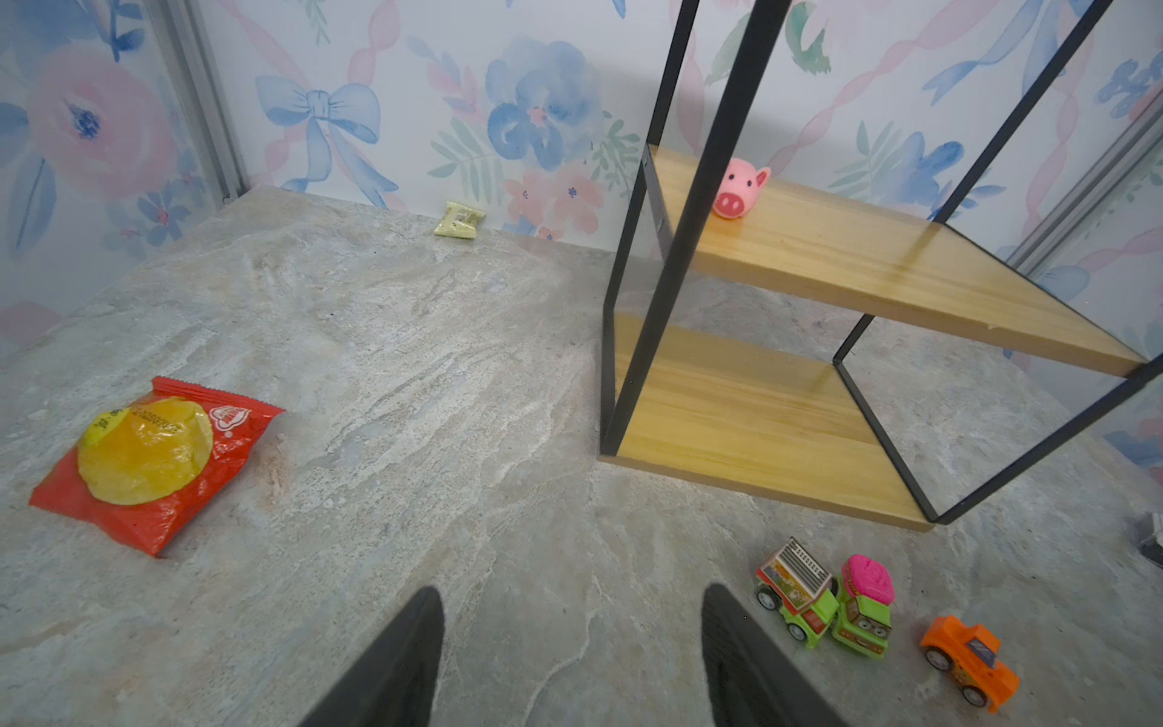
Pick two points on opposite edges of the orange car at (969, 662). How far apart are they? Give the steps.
True size ≈ 3.5 cm
Edge pixels: (954, 678), (995, 636)
Size in pixels = √((995 − 954)² + (678 − 636)²) = 59 px
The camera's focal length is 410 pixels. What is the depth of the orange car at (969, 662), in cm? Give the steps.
Depth = focal length × true size ÷ size in pixels = 410 × 3.5 ÷ 59 = 24.3 cm
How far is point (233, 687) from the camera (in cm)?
19.2
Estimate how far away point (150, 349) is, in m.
0.318
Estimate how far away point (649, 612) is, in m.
0.254
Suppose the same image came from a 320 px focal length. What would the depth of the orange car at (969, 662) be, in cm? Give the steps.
Depth = focal length × true size ÷ size in pixels = 320 × 3.5 ÷ 59 = 19.0 cm
